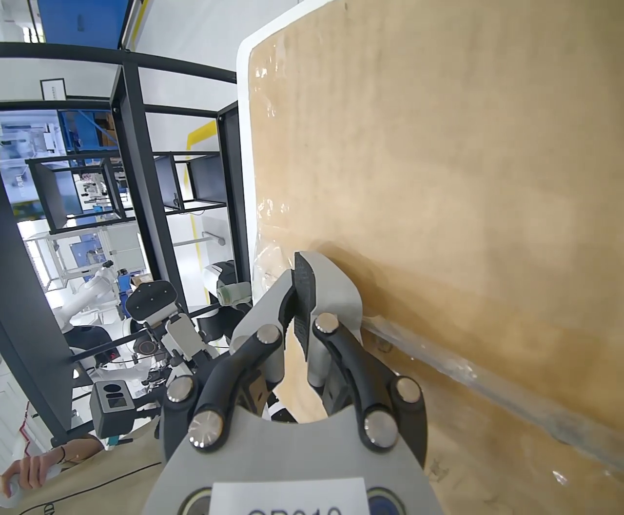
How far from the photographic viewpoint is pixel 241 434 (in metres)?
0.06

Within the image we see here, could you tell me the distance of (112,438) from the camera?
240 millimetres

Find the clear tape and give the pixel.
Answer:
[468,376]

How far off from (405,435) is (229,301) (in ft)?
3.25

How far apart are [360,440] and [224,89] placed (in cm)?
189.5

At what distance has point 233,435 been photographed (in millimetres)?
61

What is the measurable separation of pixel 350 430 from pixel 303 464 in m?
0.01

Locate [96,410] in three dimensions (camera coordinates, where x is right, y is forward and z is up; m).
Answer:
(-0.219, 0.238, -0.152)

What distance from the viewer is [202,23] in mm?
1405

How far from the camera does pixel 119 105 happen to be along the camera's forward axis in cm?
61.8

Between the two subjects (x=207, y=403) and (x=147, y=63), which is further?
(x=147, y=63)

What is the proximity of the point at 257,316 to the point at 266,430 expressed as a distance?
4.5cm

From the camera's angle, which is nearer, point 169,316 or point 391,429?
point 391,429

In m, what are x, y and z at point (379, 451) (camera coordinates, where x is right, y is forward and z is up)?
(0.018, 0.059, -0.047)

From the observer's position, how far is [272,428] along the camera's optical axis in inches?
2.48

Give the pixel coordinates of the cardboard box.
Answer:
[438,146]

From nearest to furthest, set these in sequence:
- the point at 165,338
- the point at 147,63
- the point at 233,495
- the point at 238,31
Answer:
the point at 233,495
the point at 165,338
the point at 147,63
the point at 238,31

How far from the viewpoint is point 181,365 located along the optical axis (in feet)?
0.88

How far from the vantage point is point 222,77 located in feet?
1.72
